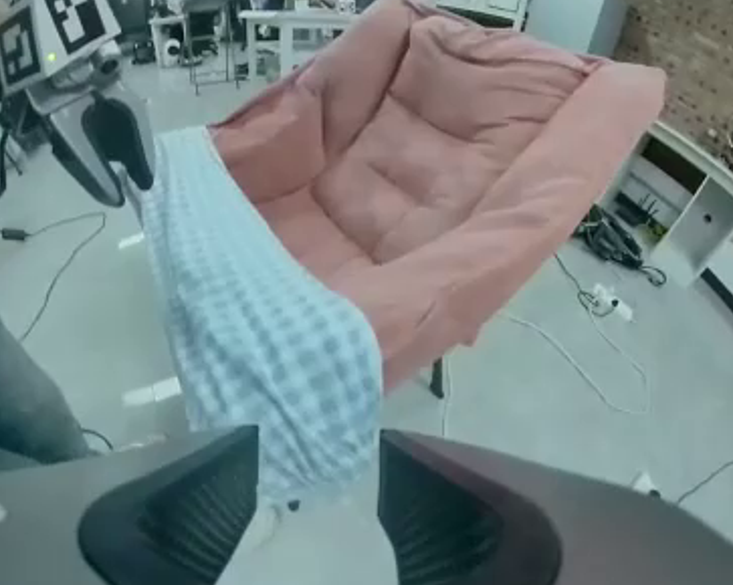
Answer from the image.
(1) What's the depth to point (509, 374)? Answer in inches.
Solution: 39.0 in
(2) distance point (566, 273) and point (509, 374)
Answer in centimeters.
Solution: 74.1 cm
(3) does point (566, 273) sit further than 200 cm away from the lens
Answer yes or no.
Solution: No
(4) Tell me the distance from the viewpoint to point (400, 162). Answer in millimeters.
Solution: 612 mm
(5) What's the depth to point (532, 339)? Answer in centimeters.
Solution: 110.0 cm
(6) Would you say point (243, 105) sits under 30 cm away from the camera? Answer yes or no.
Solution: No
